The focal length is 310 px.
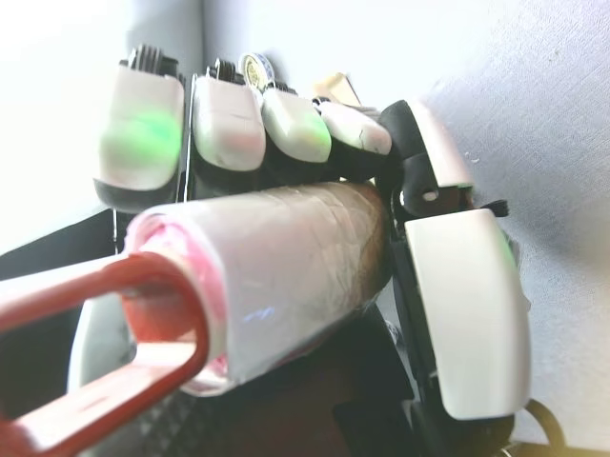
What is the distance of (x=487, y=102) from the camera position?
0.179 metres

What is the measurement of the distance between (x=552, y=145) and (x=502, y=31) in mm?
69

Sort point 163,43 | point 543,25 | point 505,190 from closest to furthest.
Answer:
point 543,25 → point 505,190 → point 163,43

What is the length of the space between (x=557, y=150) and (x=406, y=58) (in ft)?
0.362

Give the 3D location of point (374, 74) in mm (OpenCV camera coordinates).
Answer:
(50, -127, 223)

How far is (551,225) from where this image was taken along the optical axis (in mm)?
193

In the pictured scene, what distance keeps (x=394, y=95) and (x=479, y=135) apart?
0.067 metres

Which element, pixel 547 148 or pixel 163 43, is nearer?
pixel 547 148

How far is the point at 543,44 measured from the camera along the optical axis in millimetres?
147

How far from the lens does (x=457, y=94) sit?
0.189 metres

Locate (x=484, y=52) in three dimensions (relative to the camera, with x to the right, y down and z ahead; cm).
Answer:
(10.2, -11.1, 16.7)

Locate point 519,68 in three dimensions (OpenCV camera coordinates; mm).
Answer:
(118, -98, 159)

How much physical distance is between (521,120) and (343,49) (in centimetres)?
13.7

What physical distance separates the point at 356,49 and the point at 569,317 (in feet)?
0.841

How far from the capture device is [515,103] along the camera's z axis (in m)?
0.170

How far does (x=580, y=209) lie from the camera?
0.177m

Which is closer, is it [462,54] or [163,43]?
[462,54]

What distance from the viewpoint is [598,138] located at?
0.153m

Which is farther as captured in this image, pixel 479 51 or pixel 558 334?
pixel 558 334

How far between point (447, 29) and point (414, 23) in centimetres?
2.3

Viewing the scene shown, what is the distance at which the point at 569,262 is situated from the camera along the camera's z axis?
7.78 inches

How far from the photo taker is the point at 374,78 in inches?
8.83

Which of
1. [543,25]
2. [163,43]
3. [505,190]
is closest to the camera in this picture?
[543,25]
